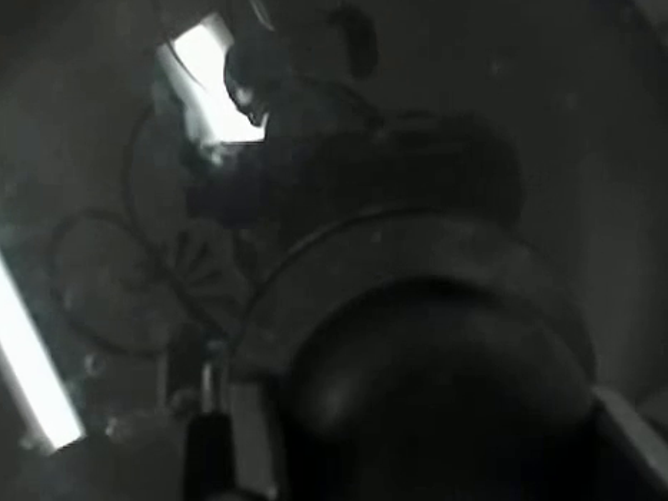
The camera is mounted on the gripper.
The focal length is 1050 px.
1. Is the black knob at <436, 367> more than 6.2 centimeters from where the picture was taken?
yep
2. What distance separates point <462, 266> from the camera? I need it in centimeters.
Maybe 16.7 centimeters.
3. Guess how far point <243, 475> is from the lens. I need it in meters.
Maybe 0.136 meters.
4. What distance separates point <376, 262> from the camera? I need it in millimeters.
It's about 168 millimeters away.
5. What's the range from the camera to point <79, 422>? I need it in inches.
That's 8.4 inches.
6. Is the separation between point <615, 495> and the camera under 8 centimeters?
nope
